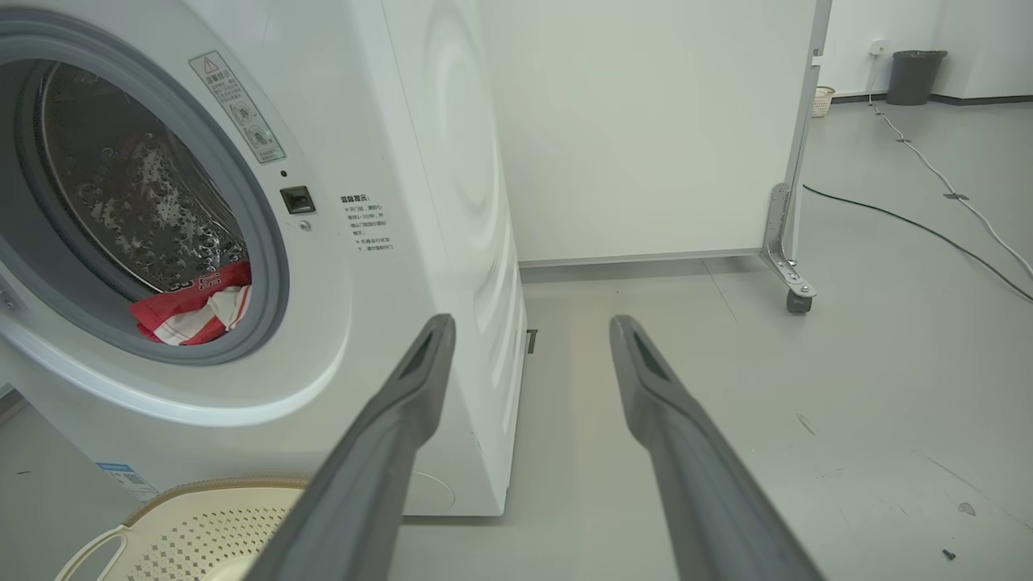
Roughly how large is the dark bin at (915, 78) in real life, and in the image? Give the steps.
Real span ≈ 28.6 cm
Edge pixels: (912, 104), (920, 50)
Span in pixels = √((920 - 912)² + (104 - 50)²) = 55 px
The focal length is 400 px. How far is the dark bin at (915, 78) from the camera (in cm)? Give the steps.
Distance = focal length · real span / span in pixels = 400 · 28.6 / 55 = 208.0 cm
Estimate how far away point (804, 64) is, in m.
0.730
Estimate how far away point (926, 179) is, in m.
1.378
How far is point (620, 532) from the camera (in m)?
0.543
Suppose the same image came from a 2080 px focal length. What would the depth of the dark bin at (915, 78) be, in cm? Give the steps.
Distance = focal length · real span / span in pixels = 2080 · 28.6 / 55 = 1081.6 cm
